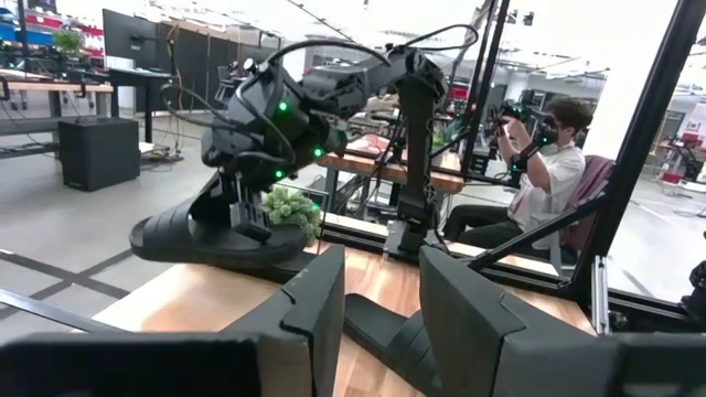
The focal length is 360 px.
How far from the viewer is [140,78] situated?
12.036 ft

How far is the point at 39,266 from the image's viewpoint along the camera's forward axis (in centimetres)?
195.4

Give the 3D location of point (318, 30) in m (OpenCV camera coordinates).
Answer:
(-0.501, -2.319, 4.816)

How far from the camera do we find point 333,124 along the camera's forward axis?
41.8cm

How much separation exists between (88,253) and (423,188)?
89.92 inches

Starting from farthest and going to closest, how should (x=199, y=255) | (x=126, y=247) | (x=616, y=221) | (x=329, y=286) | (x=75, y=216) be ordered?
(x=75, y=216) > (x=126, y=247) > (x=616, y=221) > (x=199, y=255) > (x=329, y=286)

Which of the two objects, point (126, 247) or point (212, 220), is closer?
point (212, 220)

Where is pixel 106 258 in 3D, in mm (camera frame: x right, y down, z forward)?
(-1497, 343, 2128)

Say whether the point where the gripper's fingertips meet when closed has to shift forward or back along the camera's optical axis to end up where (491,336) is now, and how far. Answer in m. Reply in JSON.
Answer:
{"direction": "back", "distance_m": 0.048}

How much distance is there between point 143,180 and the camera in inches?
135.40

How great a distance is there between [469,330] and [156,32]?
15.685 feet

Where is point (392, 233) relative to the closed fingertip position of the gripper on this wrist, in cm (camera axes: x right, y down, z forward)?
(8.2, 6.0, 78.1)

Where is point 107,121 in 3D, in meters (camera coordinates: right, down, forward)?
(-2.147, -0.691, 3.067)

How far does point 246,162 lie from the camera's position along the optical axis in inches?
15.96

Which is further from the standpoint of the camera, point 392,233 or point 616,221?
point 392,233

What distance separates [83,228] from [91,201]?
0.537 metres

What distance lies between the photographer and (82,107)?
3.454 meters

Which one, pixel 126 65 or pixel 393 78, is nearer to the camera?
pixel 393 78

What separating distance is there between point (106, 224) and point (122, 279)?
785 mm

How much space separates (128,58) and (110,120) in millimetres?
931

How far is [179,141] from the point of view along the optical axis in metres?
4.896

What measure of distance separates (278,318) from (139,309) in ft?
1.684

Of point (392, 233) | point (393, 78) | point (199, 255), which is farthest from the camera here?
point (392, 233)

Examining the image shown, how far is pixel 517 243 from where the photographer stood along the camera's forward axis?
0.743m

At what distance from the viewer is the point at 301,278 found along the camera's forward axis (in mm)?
82

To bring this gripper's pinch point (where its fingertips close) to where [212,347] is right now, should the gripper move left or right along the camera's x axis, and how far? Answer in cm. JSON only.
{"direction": "left", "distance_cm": 2.4}

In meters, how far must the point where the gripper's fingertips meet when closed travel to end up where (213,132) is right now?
0.364
